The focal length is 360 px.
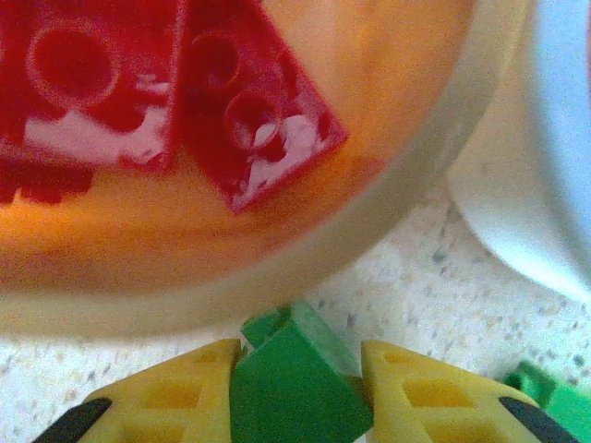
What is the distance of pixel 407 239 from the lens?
10.5 centimetres

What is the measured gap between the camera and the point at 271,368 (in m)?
0.075

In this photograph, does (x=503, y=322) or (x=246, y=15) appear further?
(x=503, y=322)

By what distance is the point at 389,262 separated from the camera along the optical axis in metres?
0.106

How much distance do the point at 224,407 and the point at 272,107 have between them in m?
0.063

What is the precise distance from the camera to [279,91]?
79mm

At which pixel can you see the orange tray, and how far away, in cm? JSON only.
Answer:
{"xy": [277, 286], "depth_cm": 4.0}

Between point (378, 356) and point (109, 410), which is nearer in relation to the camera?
point (109, 410)

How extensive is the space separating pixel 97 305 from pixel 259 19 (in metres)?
0.067

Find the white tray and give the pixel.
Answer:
(526, 138)

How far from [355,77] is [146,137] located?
56 mm

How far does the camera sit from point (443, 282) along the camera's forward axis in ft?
0.345

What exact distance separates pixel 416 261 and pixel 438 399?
42mm

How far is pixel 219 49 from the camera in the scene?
0.256 feet

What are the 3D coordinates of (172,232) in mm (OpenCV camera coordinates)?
(-33, 2, 97)

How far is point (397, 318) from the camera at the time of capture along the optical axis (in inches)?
4.17

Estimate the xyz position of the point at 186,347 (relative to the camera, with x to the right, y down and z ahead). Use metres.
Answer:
(-0.033, 0.037, 0.108)

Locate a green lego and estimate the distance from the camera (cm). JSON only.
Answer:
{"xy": [291, 388], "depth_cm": 7.4}

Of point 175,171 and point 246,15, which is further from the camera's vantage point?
point 175,171

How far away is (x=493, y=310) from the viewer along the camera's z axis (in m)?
0.105
